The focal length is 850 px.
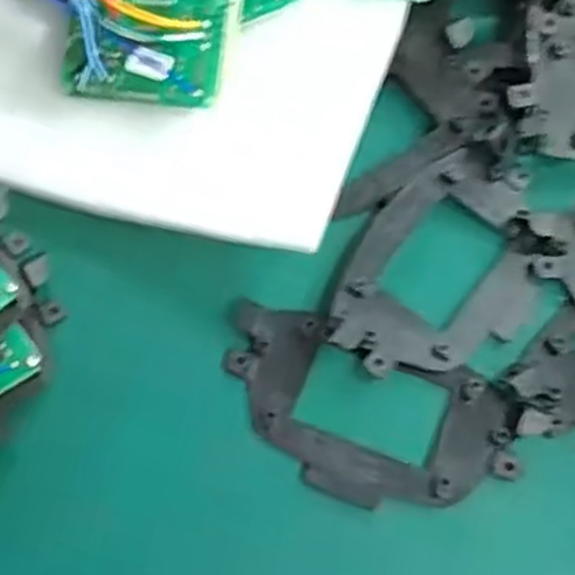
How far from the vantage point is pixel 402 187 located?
374mm

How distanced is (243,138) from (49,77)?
10.1 cm

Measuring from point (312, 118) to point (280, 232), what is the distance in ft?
0.190

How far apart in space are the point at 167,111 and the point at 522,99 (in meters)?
0.154

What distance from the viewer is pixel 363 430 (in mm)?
336

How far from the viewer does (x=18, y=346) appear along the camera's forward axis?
33.4cm

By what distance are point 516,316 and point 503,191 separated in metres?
0.057

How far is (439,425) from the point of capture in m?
0.337

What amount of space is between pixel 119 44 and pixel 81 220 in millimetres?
82

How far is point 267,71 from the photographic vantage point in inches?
14.90

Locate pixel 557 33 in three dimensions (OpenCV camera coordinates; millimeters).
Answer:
(116, -111, 384)

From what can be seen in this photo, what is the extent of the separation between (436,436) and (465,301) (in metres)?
0.058

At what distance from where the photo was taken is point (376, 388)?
342mm

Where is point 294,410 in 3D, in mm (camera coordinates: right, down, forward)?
(2, 48, 338)

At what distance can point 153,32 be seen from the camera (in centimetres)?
37.3

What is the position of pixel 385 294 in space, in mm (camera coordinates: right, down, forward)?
(38, 2, 349)

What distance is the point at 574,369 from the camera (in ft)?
1.138

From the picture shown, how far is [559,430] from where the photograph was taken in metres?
0.338
